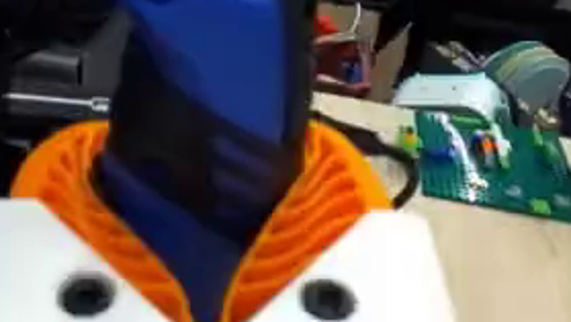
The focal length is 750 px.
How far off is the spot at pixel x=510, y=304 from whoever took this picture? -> 76.9 cm.
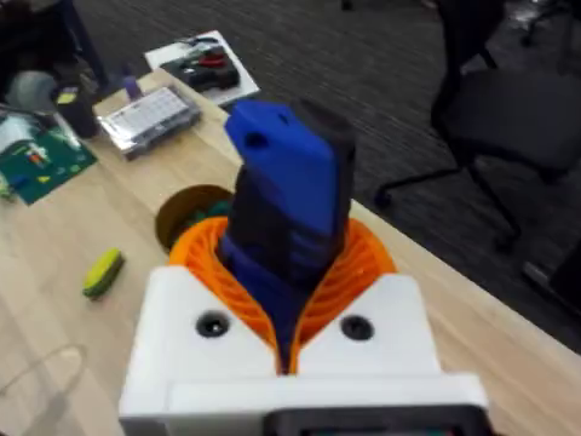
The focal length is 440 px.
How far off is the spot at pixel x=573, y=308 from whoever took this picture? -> 159.1 cm.
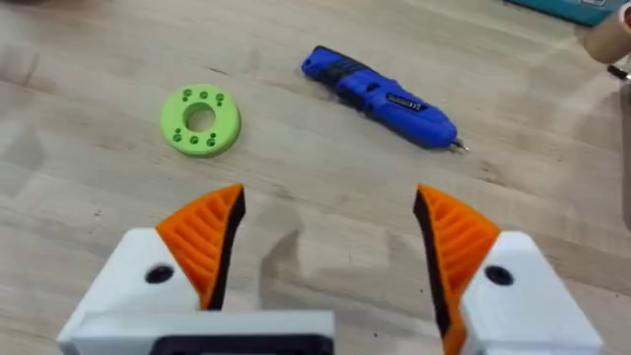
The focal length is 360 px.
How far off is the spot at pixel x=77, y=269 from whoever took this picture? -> 39.7 cm.
